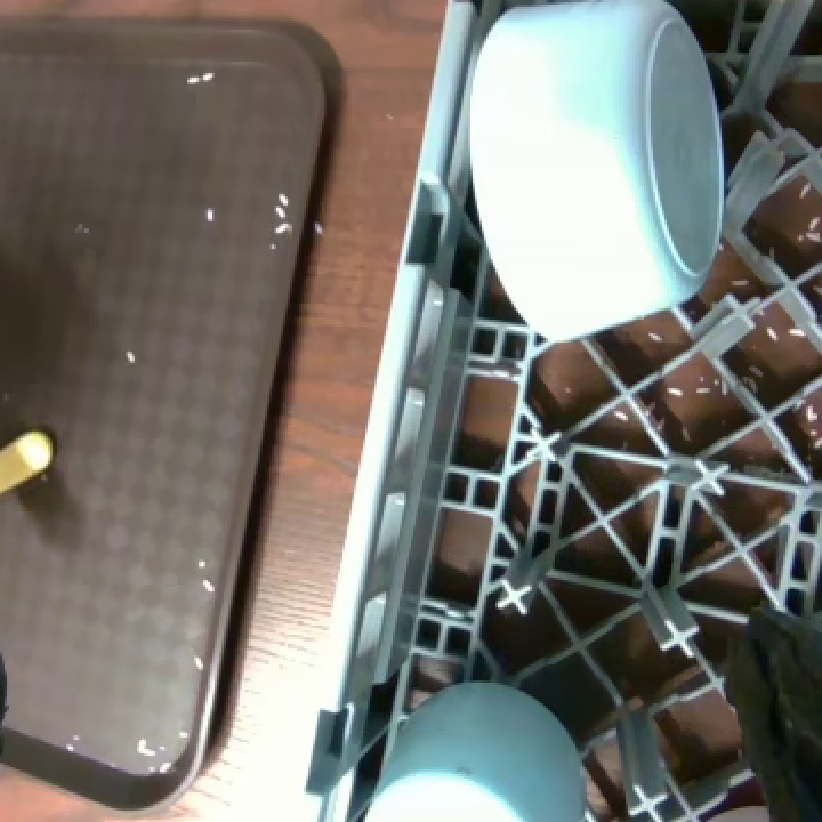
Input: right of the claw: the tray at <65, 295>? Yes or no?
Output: No
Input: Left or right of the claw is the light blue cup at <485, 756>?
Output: right
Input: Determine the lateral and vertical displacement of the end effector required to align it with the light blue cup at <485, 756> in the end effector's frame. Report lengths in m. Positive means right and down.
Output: 0.040, 0.122
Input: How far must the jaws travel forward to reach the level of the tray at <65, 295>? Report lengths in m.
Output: 0.332
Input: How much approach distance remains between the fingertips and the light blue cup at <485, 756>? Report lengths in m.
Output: 0.091
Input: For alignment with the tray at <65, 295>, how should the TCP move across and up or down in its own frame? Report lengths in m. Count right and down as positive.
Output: -0.165, 0.044
